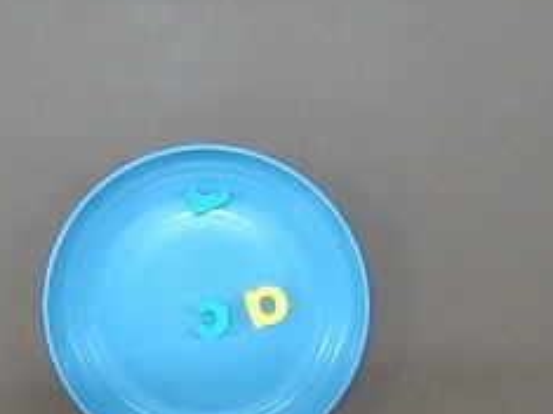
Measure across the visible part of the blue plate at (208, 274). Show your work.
Actual size ≈ 19.5 cm
Edges: (45, 305), (368, 305)
Size in the image = 368 - 45 = 323 px
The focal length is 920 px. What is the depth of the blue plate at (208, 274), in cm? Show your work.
Distance = focal length * actual size / size in the image = 920 * 19.5 / 323 = 55.5 cm
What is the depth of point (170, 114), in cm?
56.0
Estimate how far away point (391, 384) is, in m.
0.582
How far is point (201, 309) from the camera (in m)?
0.567
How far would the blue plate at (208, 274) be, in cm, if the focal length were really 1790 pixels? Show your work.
Distance = focal length * actual size / size in the image = 1790 * 19.5 / 323 = 108.1 cm
